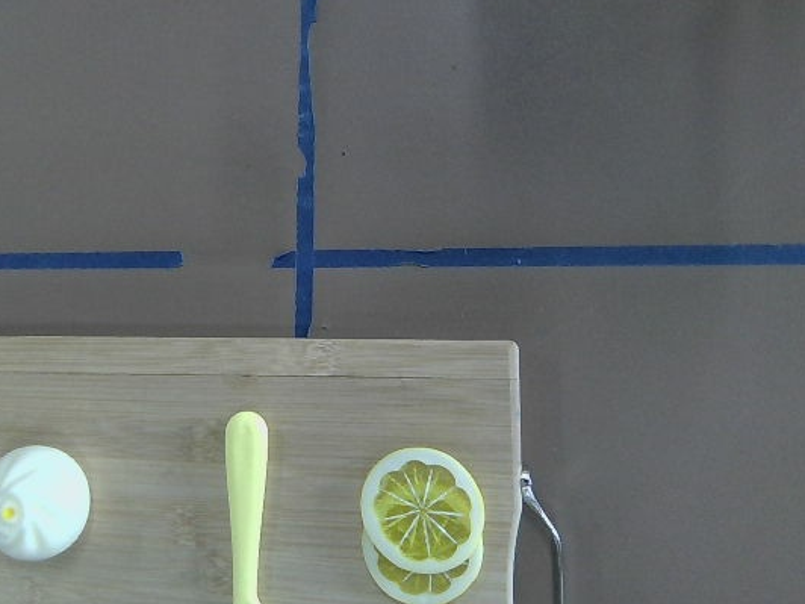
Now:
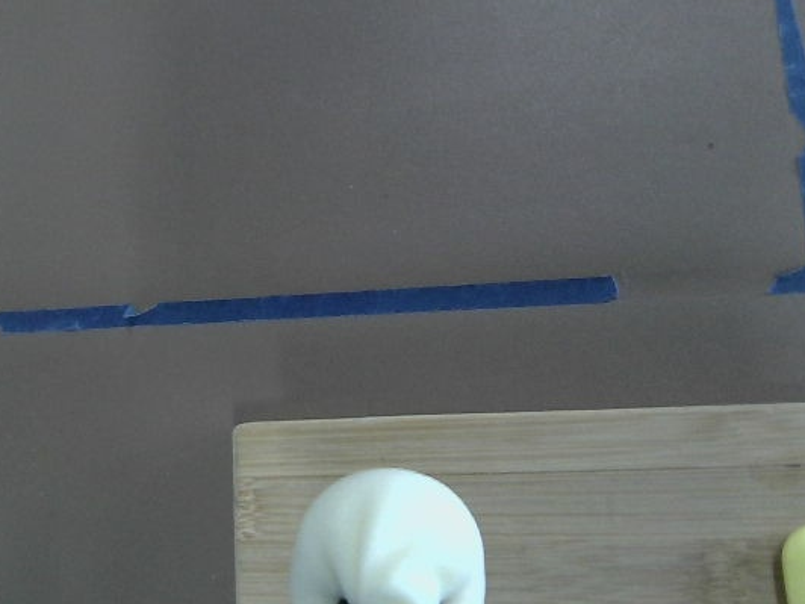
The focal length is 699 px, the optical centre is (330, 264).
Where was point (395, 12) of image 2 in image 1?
[69, 59]
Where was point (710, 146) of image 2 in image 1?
[248, 167]
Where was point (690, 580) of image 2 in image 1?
[182, 443]
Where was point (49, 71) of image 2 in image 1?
out of view
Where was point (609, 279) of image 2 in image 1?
[178, 252]
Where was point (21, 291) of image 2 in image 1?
out of view
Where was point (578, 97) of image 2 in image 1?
[174, 128]
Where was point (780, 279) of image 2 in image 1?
[276, 258]
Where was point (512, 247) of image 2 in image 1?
[124, 228]
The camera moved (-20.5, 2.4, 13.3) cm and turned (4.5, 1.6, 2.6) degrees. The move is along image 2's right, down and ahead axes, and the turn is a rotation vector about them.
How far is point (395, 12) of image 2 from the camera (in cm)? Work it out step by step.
In image 1: (69, 59)
Lens distortion: small
Without the rotation = (69, 59) rotated by (-4.5, -1.6, -2.6) degrees = (44, 128)
Shift in x = 44 − 395 = -351 px
Pixels from centre = 44 − 330 = -286 px
Depth = (focal length × move right − pixels from centre × move ahead) / shift = (699 × (-20.5) − (-286) × 13.3) / (-351) = (-14329.5 − (-3803.8)) / (-351) = -10525.7 / (-351) = 30.0 cm
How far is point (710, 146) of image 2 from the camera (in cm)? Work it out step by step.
In image 1: (248, 167)
Lens distortion: small
Without the rotation = (248, 167) rotated by (-4.5, -1.6, -2.6) degrees = (226, 226)
Shift in x = 226 − 710 = -484 px
Pixels from centre = 226 − 330 = -104 px
Depth = (focal length × move right − pixels from centre × move ahead) / shift = (699 × (-20.5) − (-104) × 13.3) / (-484) = (-14329.5 − (-1383.2)) / (-484) = -12946.3 / (-484) = 26.7 cm
